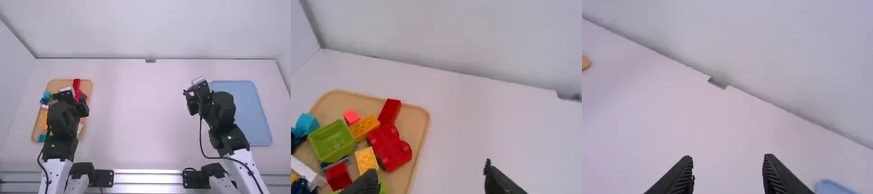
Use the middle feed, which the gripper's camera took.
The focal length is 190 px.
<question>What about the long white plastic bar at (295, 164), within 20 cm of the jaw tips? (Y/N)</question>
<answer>N</answer>
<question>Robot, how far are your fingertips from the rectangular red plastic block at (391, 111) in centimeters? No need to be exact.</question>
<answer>approximately 33 cm</answer>
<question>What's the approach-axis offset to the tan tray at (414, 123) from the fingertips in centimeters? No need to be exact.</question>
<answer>approximately 30 cm</answer>
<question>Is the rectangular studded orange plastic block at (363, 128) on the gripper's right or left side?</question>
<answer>left</answer>
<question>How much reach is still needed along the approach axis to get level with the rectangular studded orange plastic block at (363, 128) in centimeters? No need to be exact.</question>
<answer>approximately 26 cm</answer>
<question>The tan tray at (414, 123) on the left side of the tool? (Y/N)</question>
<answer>Y</answer>
